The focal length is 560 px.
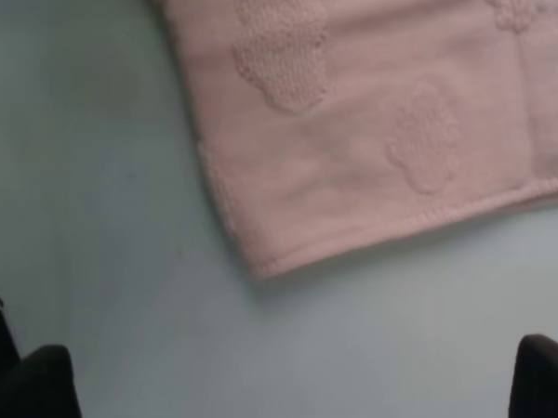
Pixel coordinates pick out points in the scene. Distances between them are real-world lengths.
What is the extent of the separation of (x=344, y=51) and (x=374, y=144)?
0.034 meters

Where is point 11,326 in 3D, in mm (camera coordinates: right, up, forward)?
(-106, -46, 226)

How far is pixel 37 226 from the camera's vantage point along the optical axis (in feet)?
0.711

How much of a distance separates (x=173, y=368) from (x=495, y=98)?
16.2cm

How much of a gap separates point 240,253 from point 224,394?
0.216ft

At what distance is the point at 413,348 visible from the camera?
9.16 inches

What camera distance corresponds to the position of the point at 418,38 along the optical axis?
19.8cm

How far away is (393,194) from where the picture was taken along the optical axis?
21.0cm

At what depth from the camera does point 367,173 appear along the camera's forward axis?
208 mm

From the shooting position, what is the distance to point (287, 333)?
22.8 cm

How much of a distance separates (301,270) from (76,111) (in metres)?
0.102

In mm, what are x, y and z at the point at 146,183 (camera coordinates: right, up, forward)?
(-50, 10, 212)

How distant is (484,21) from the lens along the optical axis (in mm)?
198

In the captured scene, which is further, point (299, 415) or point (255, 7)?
point (299, 415)

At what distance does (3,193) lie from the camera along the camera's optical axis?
0.213 metres

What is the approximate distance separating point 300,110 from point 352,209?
0.135 feet

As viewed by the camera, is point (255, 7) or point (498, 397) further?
point (498, 397)

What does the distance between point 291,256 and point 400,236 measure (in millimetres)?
42

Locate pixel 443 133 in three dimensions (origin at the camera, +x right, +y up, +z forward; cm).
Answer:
(6.0, 2.8, 20.6)

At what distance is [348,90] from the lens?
0.201 meters
